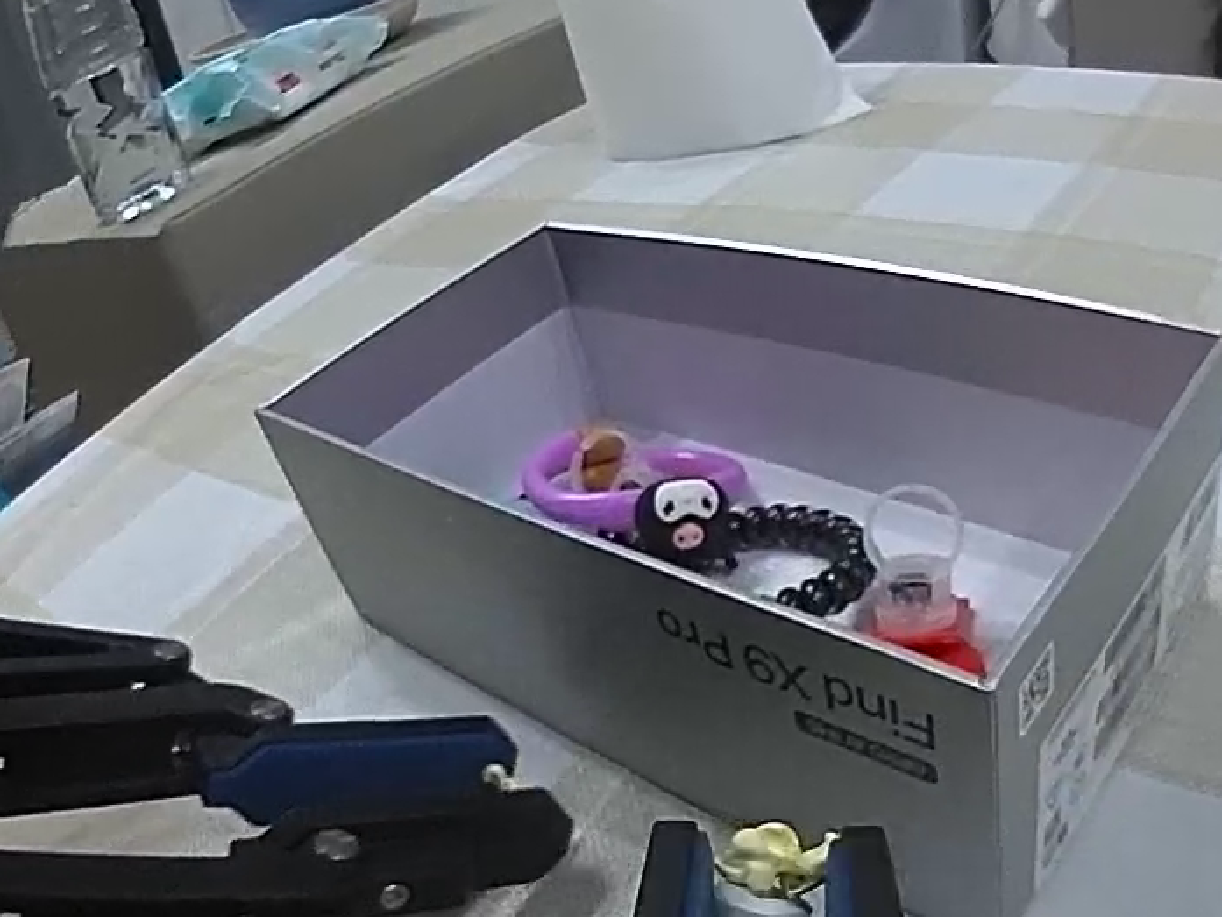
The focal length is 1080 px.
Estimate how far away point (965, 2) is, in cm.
129.2
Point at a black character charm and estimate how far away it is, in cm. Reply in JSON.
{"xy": [684, 519], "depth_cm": 23.4}
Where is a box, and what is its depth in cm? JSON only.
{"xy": [828, 712], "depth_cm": 15.1}
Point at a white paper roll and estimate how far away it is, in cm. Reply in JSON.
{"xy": [688, 37], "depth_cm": 46.2}
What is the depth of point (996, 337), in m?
0.215
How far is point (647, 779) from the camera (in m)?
0.205
